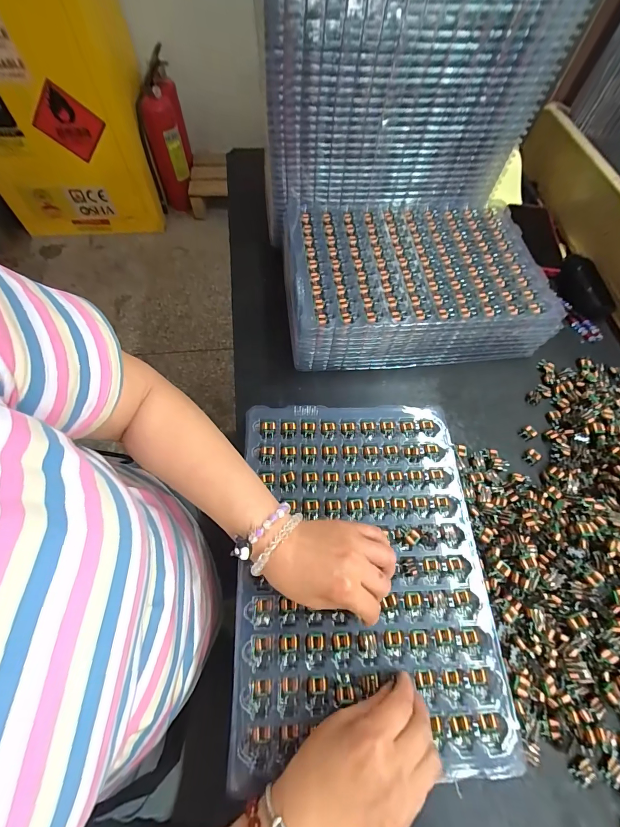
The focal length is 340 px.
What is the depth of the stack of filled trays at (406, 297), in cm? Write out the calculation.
Endpoints: (287, 300), (561, 300)
Real span ~ 40.0 cm
Apparent span = 561 - 287 = 274 px
Distance from the camera = focal length * real span / apparent span = 340 * 40.0 / 274 = 49.6 cm
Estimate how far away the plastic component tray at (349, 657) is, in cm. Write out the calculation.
Endpoints: (251, 407), (251, 796)
Real span ~ 39.1 cm
Apparent span = 796 - 407 = 389 px
Distance from the camera = focal length * real span / apparent span = 340 * 39.1 / 389 = 34.2 cm
